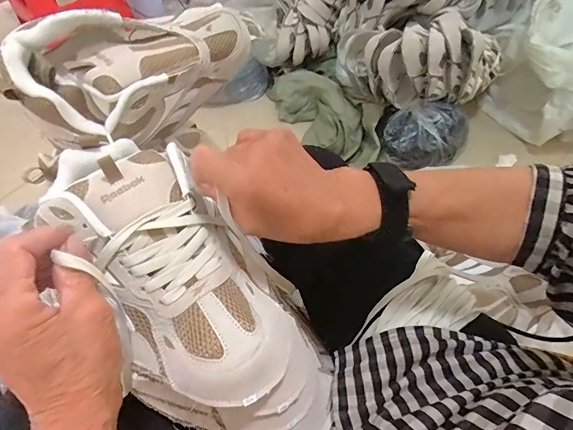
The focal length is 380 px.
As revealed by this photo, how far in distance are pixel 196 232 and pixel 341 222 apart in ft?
0.372

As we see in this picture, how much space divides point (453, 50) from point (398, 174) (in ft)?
2.569

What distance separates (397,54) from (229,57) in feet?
2.156

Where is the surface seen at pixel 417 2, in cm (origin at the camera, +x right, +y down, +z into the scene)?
(36.2, -59.0, 104.2)

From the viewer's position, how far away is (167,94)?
0.351m

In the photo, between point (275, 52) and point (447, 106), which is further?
point (275, 52)

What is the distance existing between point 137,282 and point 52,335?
0.257 ft

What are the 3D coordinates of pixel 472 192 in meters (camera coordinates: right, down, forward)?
(0.142, -0.017, 0.288)

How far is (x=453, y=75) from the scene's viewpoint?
3.211ft

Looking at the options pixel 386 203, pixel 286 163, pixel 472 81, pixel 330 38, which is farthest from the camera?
pixel 330 38

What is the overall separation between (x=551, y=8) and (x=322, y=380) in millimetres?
1116

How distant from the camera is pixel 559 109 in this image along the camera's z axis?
95.6cm

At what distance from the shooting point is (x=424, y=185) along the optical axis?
0.284 metres

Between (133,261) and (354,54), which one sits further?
(354,54)

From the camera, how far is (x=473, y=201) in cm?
28.9

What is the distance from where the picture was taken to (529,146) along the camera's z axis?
108.8 centimetres

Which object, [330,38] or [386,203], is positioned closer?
[386,203]

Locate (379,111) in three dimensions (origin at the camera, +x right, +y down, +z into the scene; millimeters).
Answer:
(263, -293, 1067)

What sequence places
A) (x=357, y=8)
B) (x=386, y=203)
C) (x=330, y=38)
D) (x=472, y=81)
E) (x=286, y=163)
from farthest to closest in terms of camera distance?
(x=330, y=38) > (x=357, y=8) > (x=472, y=81) > (x=386, y=203) > (x=286, y=163)

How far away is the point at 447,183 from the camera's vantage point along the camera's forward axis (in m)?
0.285

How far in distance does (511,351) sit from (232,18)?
44.8 cm

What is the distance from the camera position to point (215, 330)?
269 millimetres

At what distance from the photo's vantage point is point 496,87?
114.7 centimetres
